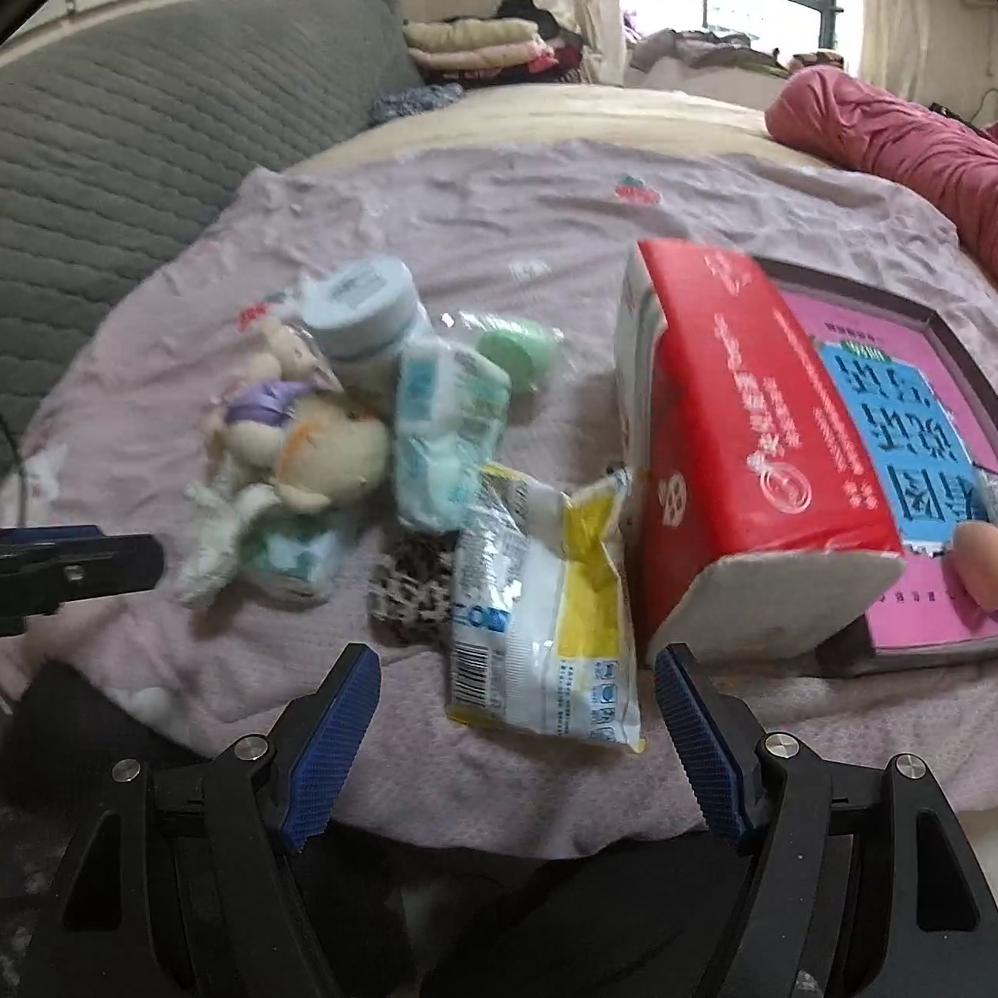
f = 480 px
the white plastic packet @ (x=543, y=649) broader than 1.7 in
Yes
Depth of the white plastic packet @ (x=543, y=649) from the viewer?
Approximately 15.5 cm
